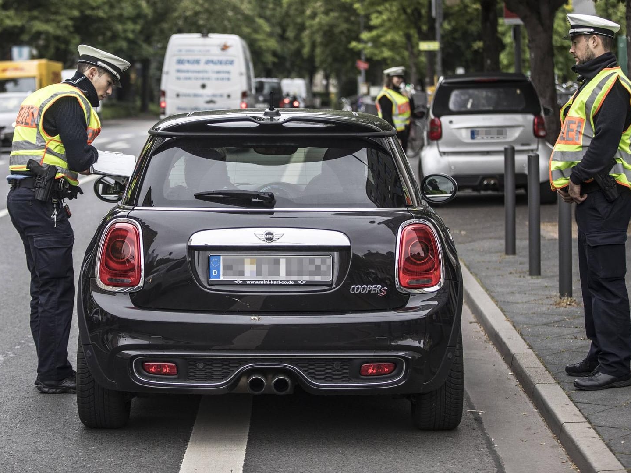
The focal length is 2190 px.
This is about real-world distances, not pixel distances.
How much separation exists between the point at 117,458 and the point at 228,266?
0.99m

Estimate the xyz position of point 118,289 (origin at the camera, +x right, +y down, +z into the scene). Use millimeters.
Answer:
(-857, 230, 9516)

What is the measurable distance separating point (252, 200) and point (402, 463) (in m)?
1.32

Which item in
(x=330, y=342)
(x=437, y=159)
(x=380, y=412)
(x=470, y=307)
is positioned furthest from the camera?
(x=437, y=159)

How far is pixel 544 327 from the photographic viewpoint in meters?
14.1

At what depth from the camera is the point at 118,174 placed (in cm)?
1198

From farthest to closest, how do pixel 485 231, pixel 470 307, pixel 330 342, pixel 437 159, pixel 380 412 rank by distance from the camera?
pixel 437 159
pixel 485 231
pixel 470 307
pixel 380 412
pixel 330 342

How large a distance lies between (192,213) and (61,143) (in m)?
2.35

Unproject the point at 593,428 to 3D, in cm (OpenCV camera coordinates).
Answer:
(123, 85, 969)

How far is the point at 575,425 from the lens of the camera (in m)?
9.79

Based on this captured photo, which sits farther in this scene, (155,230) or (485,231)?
(485,231)

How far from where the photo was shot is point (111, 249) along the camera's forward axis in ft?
31.5

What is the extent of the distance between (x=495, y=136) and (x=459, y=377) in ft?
62.7

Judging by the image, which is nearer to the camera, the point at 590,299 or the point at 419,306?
the point at 419,306

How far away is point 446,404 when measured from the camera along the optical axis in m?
10.1

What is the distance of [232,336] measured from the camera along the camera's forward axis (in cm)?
925

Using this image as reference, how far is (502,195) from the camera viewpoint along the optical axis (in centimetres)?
3315

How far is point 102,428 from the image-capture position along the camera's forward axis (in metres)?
10.4

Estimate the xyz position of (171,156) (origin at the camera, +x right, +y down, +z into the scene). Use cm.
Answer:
(-65, -37, 994)

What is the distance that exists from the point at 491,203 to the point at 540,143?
192cm

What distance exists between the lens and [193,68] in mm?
55233

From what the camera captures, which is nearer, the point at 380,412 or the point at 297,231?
the point at 297,231

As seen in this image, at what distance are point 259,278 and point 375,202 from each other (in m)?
0.74
